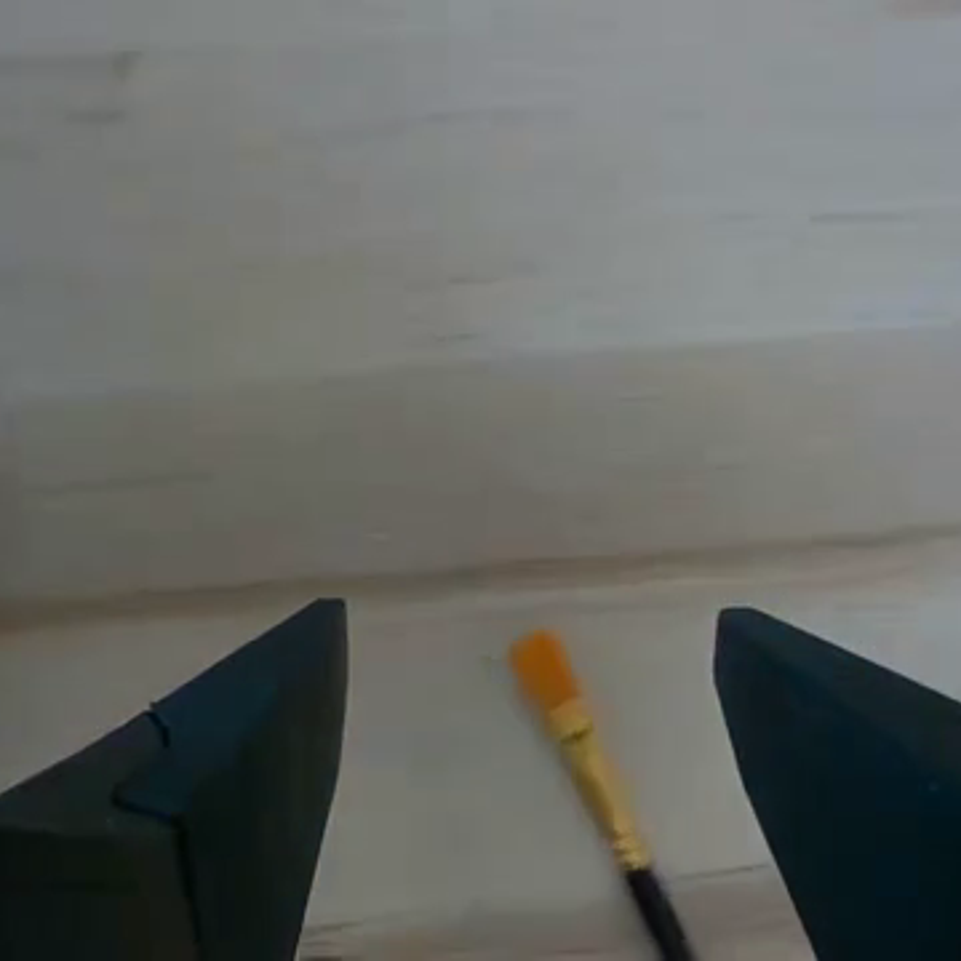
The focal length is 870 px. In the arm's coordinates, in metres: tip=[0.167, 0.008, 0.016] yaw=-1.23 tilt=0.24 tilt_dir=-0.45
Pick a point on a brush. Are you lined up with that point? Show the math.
Brush: at (540, 655)
Going straight down, the gripper lands at: (501, 592)
Gap right in the image ≈ 0.006 m
Gap up in the image ≈ -0.011 m
Image right, in the arm's axes = (cos(yaw), sin(yaw)) = (cos(-1.23), sin(-1.23)) = (0.334, -0.942)
Image up, in the arm's axes = (-sin(yaw), cos(yaw)) = (0.942, 0.334)
Move = gap right × image right + gap up × image up = 0.006 × (0.334, -0.942) + (-0.011) × (0.942, 0.334) = (-0.008, -0.009) m
Goal = tip + move = (0.167, 0.008) + (-0.008, -0.009) = (0.159, -0.001) m
Distance to move = √((-0.008)² + (-0.009)²) = 0.012 m
Lined up (within 0.02 m)? 0.012 < 0.02, so yes
